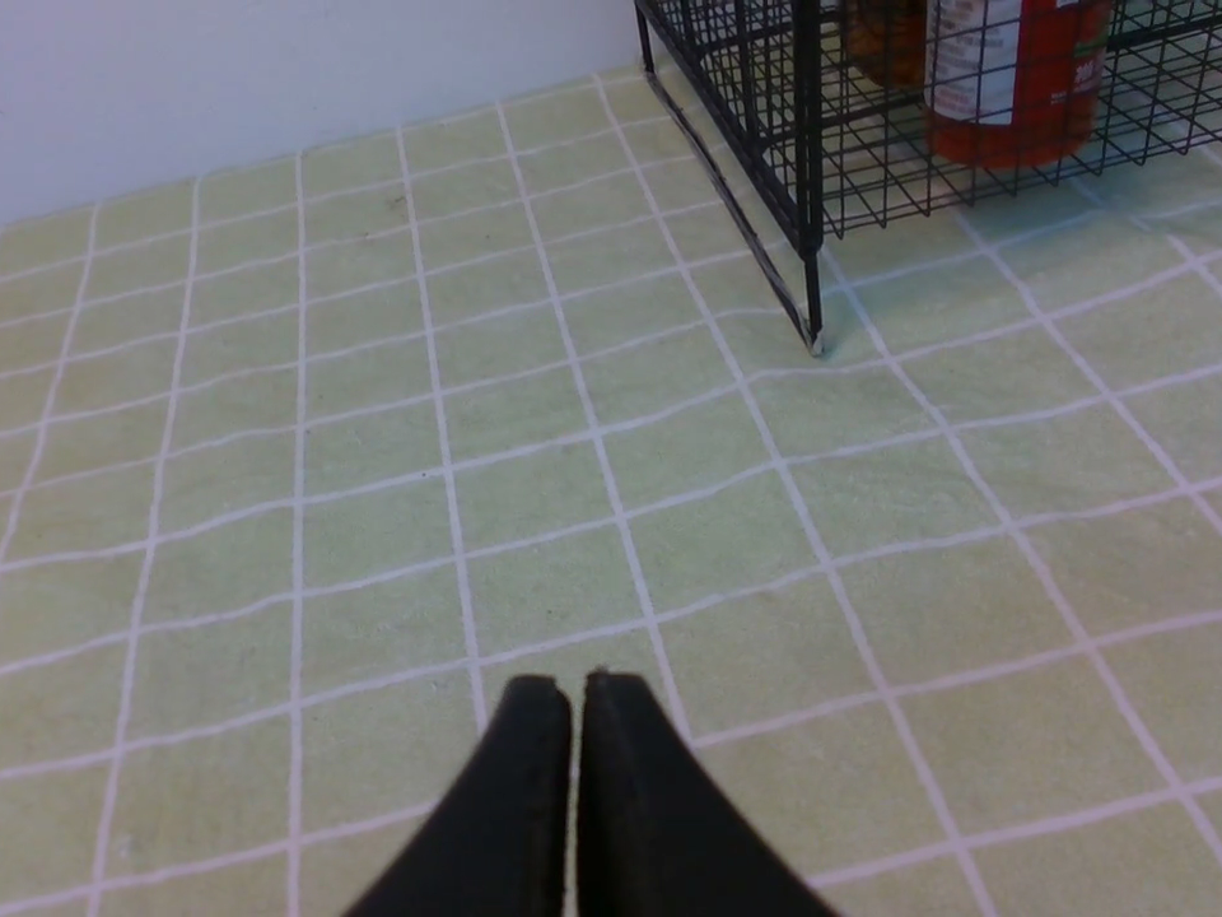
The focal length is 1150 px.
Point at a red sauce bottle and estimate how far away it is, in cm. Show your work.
Position in the image: (1016, 49)
Edges: (928, 84), (1099, 84)
Apparent span = 1099 - 928 = 171 px
Physical span ≈ 5.1 cm
Depth = focal length × physical span / apparent span = 1150 × 5.1 / 171 = 34.3 cm
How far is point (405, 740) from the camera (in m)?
0.289
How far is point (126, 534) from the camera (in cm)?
36.6
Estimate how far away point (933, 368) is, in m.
0.353
